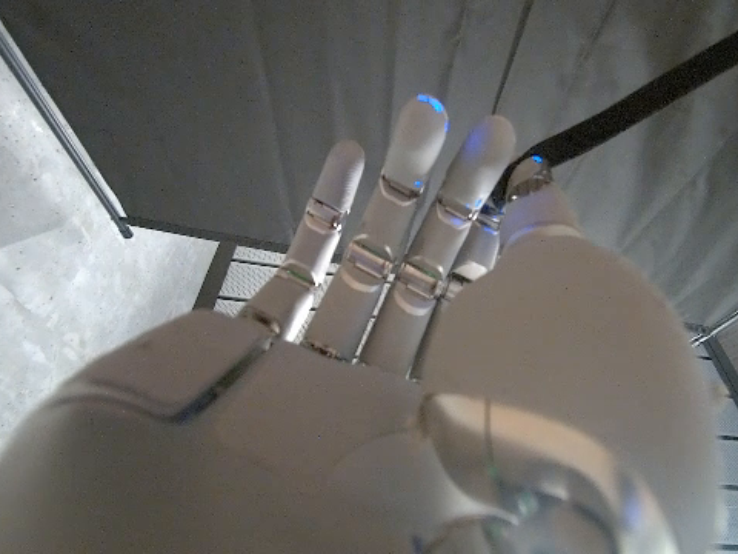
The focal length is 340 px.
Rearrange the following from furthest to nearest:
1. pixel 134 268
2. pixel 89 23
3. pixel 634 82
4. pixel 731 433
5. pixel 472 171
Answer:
pixel 731 433 → pixel 134 268 → pixel 89 23 → pixel 634 82 → pixel 472 171

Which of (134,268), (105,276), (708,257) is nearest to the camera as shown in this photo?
(708,257)

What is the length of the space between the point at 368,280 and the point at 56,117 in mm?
833

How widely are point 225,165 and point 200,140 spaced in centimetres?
5.4

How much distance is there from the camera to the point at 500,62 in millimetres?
502

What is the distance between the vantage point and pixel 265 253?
165.5 cm

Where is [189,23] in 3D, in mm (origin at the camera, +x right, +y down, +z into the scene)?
(-253, -334, 529)

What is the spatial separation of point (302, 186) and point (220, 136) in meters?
0.159

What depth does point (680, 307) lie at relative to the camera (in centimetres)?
76.1

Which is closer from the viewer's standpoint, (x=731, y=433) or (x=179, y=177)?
(x=179, y=177)

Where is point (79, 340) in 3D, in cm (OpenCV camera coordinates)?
(-68.5, 14.3, 88.1)

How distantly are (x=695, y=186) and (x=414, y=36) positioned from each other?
1.825 feet

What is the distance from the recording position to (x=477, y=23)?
475 millimetres

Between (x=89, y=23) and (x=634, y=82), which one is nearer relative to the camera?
(x=634, y=82)

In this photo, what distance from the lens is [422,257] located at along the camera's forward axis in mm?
113

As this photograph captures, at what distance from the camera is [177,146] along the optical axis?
0.686m

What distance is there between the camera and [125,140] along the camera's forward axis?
69.4 cm

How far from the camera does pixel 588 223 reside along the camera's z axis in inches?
26.05

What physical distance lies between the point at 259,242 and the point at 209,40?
15.32 inches

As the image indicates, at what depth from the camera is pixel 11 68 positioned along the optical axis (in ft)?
2.026

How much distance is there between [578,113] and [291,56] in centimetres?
46.0

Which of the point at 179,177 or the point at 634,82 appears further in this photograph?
the point at 179,177

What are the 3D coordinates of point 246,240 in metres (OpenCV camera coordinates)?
(-0.284, -0.077, 0.842)
